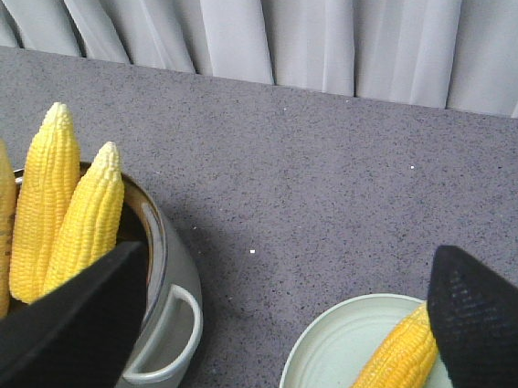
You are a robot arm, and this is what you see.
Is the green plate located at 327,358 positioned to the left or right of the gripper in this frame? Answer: Going by the photo, right.
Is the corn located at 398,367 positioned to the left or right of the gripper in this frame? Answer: Going by the photo, right.
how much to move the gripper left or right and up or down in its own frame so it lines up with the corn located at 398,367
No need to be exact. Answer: Shift 89 mm right and 219 mm down.
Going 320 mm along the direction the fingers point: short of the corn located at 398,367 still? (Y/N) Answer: N
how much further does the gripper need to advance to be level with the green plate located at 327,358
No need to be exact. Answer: 232 mm forward.
